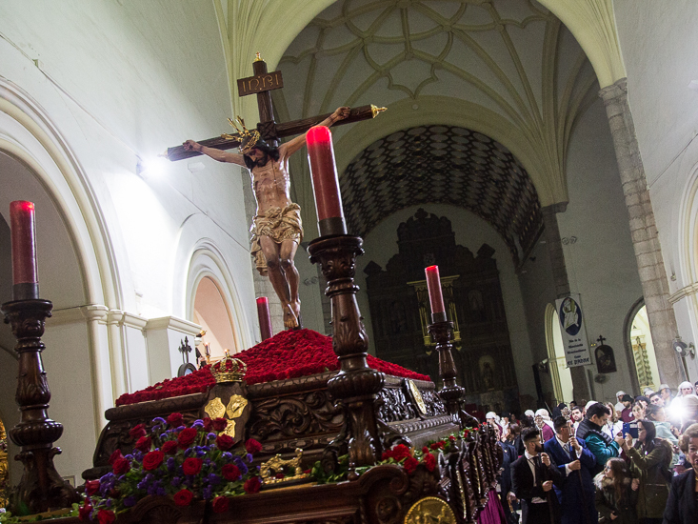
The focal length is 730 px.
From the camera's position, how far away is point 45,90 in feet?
18.8

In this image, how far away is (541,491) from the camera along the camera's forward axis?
5151 millimetres

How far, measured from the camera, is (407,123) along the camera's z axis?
19039 mm

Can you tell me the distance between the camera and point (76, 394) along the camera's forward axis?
18.7 ft

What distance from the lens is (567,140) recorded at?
17.6 m

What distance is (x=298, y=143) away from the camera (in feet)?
13.9

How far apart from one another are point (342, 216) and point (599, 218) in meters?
16.9

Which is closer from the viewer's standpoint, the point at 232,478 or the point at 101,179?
the point at 232,478

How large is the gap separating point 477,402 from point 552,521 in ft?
72.7

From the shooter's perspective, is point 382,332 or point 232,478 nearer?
point 232,478

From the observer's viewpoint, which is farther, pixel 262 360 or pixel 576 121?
pixel 576 121

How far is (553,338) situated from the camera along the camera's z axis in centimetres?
2388

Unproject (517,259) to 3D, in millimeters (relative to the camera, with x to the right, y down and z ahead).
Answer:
(6360, -91, 27393)

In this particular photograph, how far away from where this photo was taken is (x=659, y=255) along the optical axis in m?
11.4

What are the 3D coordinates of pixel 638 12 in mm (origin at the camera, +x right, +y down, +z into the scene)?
(4356, -3749, 10830)

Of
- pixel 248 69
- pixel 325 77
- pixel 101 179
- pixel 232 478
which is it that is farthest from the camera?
pixel 325 77

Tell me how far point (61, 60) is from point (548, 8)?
9.32m

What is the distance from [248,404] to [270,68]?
11.2 m

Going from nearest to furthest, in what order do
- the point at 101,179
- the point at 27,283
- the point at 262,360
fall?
the point at 27,283 < the point at 262,360 < the point at 101,179

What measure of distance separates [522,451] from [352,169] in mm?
15509

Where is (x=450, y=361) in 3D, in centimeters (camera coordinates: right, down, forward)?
(75, 73, 536)

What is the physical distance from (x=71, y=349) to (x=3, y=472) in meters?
3.55

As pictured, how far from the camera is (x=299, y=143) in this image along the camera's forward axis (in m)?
4.24
